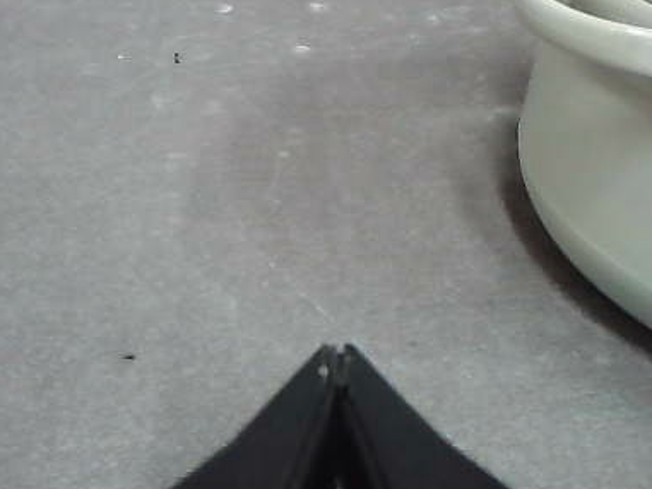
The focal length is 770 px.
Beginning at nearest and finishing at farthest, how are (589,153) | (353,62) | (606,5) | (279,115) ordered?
(606,5) < (589,153) < (279,115) < (353,62)

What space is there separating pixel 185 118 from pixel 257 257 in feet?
0.40

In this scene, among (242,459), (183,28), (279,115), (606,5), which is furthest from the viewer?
(183,28)

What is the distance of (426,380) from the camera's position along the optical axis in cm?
26.7

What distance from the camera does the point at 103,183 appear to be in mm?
357

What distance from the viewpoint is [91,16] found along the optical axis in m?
0.51

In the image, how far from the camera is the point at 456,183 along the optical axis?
0.36 m

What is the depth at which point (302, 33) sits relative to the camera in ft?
1.64

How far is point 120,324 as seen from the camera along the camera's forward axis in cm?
28.6

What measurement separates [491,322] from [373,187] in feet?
0.32

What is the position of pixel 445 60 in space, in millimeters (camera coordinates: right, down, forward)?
(73, -112, 469)

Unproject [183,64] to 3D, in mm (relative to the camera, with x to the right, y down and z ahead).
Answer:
(-84, -107, 458)

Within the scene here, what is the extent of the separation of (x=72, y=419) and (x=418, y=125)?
0.762 ft

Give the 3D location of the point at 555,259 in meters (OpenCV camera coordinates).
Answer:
(0.094, 0.006, 0.319)

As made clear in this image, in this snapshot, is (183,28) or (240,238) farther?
(183,28)

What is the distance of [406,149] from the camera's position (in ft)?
1.26

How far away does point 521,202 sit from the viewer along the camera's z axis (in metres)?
0.35

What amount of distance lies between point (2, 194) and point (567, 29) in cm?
25.4

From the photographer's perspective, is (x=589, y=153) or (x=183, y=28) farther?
(x=183, y=28)

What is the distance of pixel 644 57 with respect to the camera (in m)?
0.20

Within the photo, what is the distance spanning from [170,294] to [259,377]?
5.5 cm

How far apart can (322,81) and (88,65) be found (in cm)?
13.7
